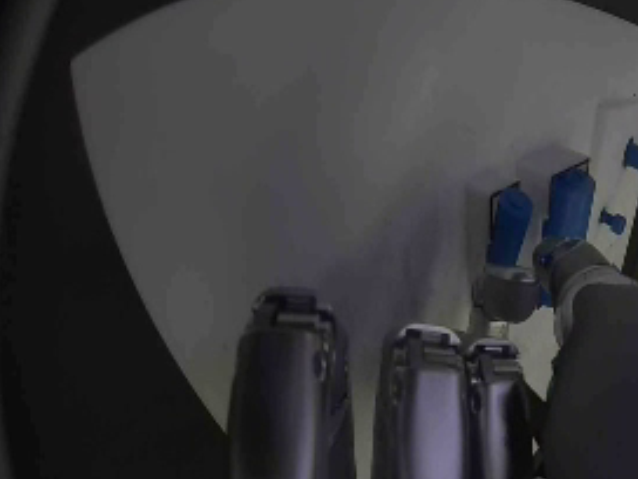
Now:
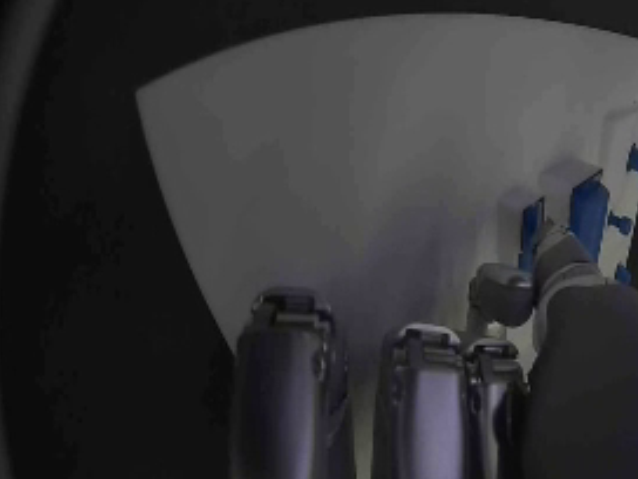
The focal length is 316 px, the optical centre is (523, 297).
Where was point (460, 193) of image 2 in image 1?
[423, 174]
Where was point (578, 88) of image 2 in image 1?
[569, 70]
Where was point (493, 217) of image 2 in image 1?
[460, 202]
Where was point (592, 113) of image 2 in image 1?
[585, 101]
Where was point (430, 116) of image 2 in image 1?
[385, 84]
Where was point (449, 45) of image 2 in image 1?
[410, 7]
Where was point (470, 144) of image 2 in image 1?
[435, 120]
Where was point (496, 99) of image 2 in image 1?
[468, 72]
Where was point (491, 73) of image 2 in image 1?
[462, 43]
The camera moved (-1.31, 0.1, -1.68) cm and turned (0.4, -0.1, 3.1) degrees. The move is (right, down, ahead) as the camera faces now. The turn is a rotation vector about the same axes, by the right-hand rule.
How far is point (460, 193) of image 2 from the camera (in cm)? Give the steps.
Match in image 1: (423, 174)
Lens distortion: too large to triangulate
Estimated depth ≈ 13.1 cm
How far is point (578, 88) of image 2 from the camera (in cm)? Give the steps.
Match in image 1: (569, 70)
Lens distortion: too large to triangulate
Estimated depth ≈ 17.8 cm
